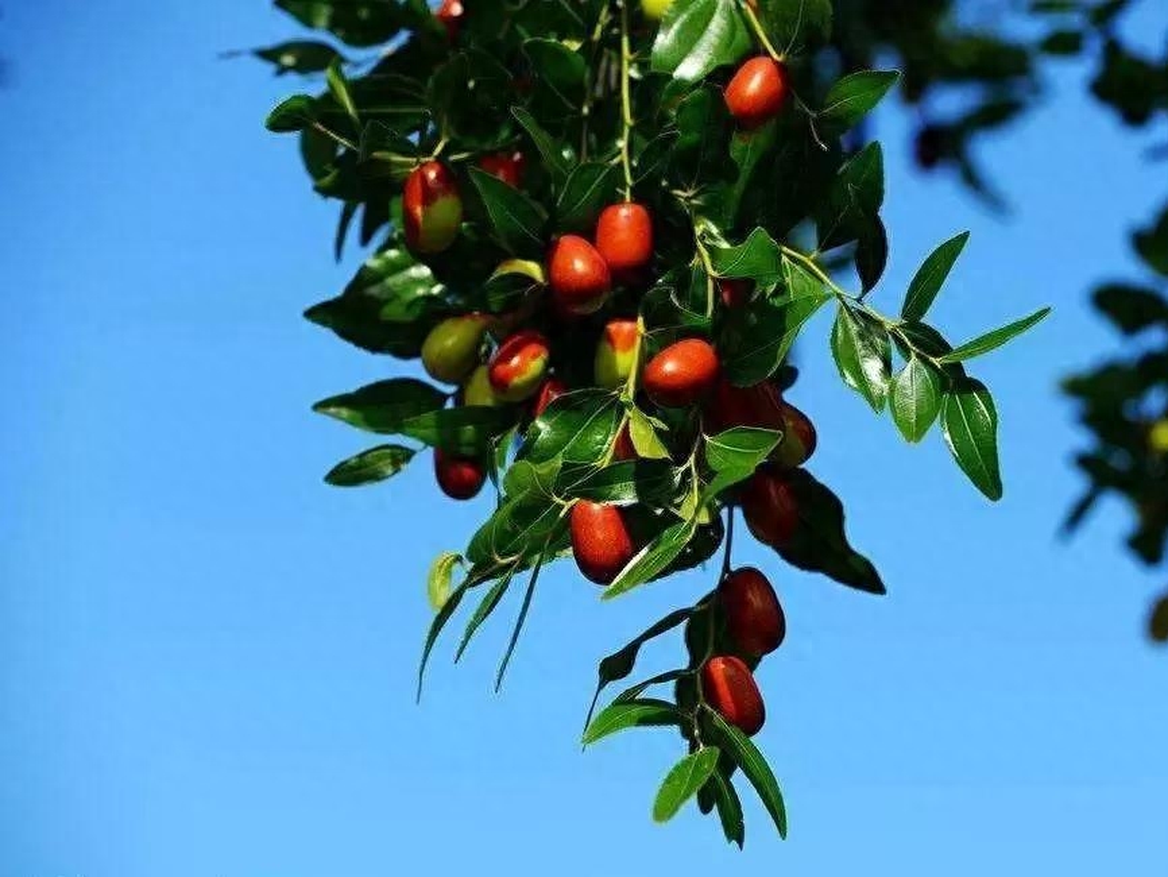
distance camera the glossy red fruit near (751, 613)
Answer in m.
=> Around 0.764m.
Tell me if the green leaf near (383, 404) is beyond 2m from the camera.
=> Nope.
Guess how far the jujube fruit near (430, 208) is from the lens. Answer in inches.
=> Around 32.5in.
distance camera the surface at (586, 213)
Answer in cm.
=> Around 79.9cm.
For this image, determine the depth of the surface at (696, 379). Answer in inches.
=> Around 29.2in.
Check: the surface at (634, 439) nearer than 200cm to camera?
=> Yep.
